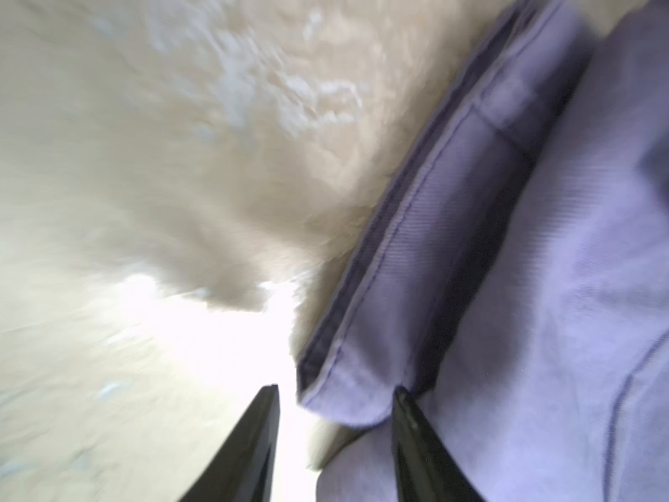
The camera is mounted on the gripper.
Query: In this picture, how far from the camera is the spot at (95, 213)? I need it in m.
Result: 0.087
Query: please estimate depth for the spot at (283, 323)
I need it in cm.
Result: 11.6
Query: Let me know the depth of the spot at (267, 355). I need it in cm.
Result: 12.0
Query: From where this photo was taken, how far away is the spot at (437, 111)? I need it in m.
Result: 0.100
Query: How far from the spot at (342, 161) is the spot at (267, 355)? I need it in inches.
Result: 3.2
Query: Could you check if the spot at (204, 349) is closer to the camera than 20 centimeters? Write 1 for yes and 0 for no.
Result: 1
